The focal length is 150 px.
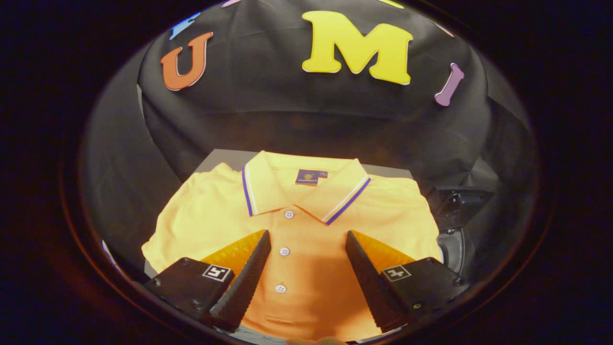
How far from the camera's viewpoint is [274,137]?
63.5cm

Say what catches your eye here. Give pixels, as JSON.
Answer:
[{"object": "shirt", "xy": [297, 225]}]

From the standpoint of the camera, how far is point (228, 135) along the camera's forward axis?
61.8 centimetres

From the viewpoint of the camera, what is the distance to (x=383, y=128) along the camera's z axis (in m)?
0.575

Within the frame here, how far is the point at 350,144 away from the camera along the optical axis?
0.651 m

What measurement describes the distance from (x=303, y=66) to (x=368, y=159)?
21.34 inches

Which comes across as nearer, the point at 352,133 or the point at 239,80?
the point at 239,80

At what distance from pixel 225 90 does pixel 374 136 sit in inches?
26.15

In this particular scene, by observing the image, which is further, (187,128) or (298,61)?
(187,128)

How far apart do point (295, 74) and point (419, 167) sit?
0.806 meters

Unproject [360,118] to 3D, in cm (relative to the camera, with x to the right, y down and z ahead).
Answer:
(19.9, -25.4, 55.6)

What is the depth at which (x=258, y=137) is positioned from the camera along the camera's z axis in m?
0.632

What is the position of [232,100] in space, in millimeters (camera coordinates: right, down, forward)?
(-315, -338, 493)

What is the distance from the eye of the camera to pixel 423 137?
583 mm

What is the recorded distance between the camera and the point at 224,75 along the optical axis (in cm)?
39.9

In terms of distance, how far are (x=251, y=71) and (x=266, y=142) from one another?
365 millimetres

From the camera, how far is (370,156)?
68.7 cm
